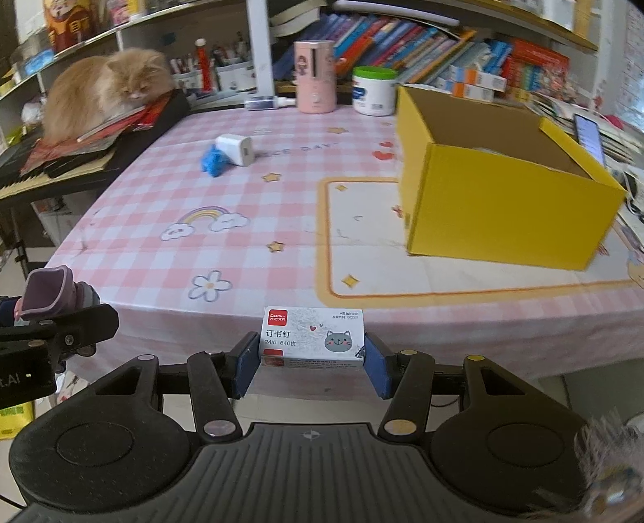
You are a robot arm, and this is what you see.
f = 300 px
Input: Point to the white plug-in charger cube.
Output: x=236, y=149
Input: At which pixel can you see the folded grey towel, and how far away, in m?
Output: not in frame
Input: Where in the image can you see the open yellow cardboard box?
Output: x=506, y=206
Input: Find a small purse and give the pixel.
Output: no small purse visible
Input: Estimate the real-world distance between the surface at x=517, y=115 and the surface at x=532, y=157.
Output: 0.076 m
